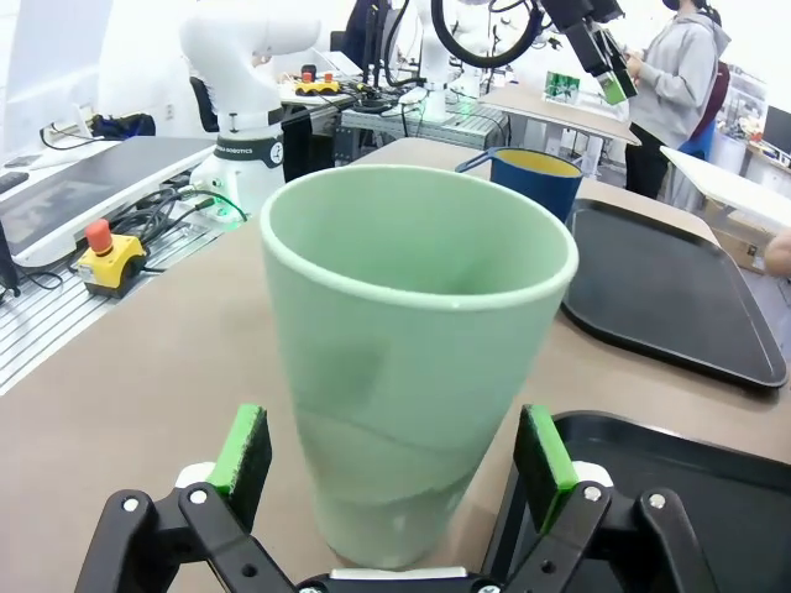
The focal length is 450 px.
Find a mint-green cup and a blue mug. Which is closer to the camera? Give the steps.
Mint-green cup: at (386, 398), depth: about 10.3 cm
Blue mug: at (548, 179), depth: about 31.8 cm
Comparison: 10.3 < 31.8
Closer to the camera: mint-green cup
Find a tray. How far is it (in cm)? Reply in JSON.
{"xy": [734, 493], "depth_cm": 21.9}
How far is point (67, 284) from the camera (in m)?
0.570
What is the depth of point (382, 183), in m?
0.157
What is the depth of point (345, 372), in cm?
10.2
